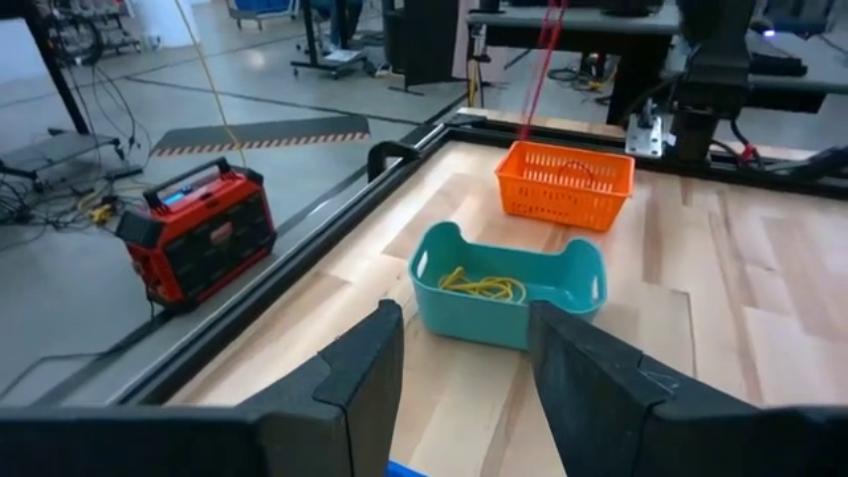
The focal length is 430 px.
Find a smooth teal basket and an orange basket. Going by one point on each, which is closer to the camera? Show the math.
Smooth teal basket: pixel (563, 278), depth ≈ 39.3 cm
Orange basket: pixel (581, 172), depth ≈ 56.5 cm
Comparison: 39.3 < 56.5
Closer to the camera: smooth teal basket
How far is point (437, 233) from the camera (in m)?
0.400
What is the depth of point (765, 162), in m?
0.598
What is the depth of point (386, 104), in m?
3.728
